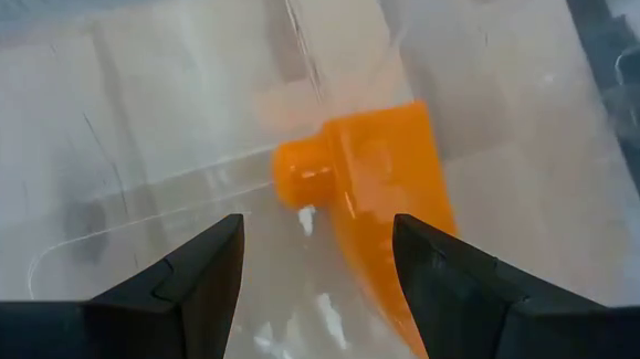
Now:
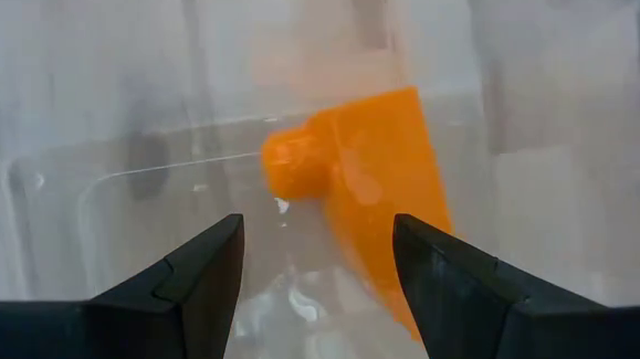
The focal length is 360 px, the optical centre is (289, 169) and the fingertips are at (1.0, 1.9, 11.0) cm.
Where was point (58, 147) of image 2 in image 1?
[2, 226]
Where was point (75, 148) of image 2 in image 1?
[18, 224]
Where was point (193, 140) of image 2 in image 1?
[128, 202]
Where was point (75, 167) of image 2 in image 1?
[20, 242]
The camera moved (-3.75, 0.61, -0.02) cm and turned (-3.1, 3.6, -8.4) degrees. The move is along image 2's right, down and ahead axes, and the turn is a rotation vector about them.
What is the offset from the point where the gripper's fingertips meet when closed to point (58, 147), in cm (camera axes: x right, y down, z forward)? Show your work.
Same point in image 1: (2, 226)
Lens distortion: small
Without the rotation = (2, 226) rotated by (3.1, -3.6, 8.4) degrees = (-40, 163)
Parallax in x = -40 - 58 = -98 px
Pixels from centre = -40 - 289 = -329 px
Depth = (focal length * move right - pixels from centre * move ahead) / parallax = (360 * (-3.75) - (-329) * (-0.02)) / (-98) = (-1350 - 6.58) / (-98) = -1356.58 / (-98) = 13.8 cm
Right of the camera ≈ -9.0 cm
Down from the camera ≈ -0.9 cm
Offset = (right, down, depth) - fingertips = (-9.0, -0.9, 13.8) - (1.0, 1.9, 11.0) = (-10.0, -2.8, 2.8) cm
Between the fingers? no
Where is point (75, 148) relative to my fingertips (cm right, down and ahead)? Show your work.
Same point in image 1: (18, 224)
Lens distortion: small
Without the rotation = (18, 224) rotated by (3.1, -3.6, 8.4) degrees = (-22, 163)
Parallax in x = -22 - 75 = -97 px
Pixels from centre = -22 - 289 = -311 px
Depth = (focal length * move right - pixels from centre * move ahead) / parallax = (360 * (-3.75) - (-311) * (-0.02)) / (-97) = (-1350 - 6.22) / (-97) = -1356.22 / (-97) = 14.0 cm
Right of the camera = (x - centre x) * depth / focal length = (75 - 289) * 14.0 / 360 = -8.3 cm
Down from the camera = (y - centre y) * depth / focal length = (148 - 169) * 14.0 / 360 = -0.8 cm
Offset = (right, down, depth) - fingertips = (-8.3, -0.8, 14.0) - (1.0, 1.9, 11.0) = (-9.3, -2.7, 3.0) cm
Between the fingers? no
